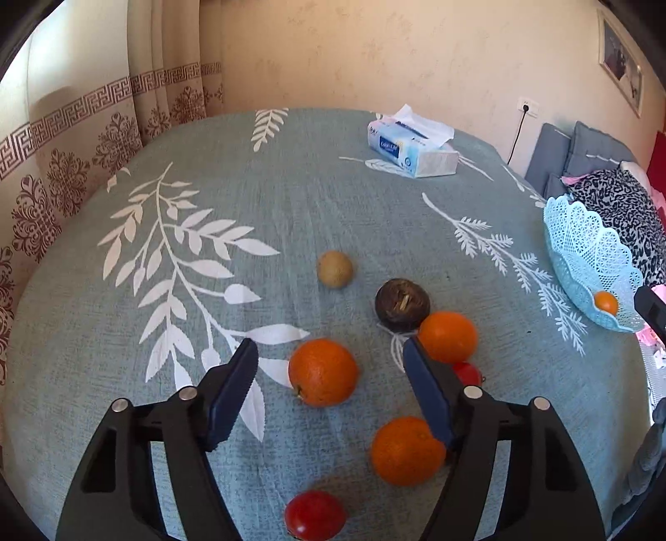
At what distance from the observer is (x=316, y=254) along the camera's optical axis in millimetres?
217

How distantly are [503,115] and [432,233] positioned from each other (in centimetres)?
132.3

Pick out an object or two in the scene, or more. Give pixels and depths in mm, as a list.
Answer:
- teal leaf-print tablecloth (207, 291): 182 mm
- tan kiwi (335, 268): 183 mm
- dark round fruit (402, 304): 161 mm
- orange (324, 371): 119 mm
- tissue box (411, 145): 299 mm

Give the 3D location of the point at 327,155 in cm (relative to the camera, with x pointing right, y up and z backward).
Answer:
(-0.3, 17.3, -34.3)

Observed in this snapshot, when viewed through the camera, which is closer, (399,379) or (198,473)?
(198,473)

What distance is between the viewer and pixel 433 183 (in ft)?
1.03

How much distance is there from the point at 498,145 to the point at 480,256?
1.33 meters

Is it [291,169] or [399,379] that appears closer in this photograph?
[399,379]

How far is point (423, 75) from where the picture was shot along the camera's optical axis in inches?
32.21

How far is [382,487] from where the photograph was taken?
0.334 feet

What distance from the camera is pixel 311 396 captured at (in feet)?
0.39

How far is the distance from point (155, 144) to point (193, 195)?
0.861ft

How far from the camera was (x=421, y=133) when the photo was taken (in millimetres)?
319

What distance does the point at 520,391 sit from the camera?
0.14 meters

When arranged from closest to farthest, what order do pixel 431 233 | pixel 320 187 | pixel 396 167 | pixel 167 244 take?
pixel 167 244, pixel 431 233, pixel 320 187, pixel 396 167

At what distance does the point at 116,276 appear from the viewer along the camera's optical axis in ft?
0.58

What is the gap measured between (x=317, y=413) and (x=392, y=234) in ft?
0.57

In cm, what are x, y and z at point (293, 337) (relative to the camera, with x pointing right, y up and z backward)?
(-2.4, -4.1, -16.4)
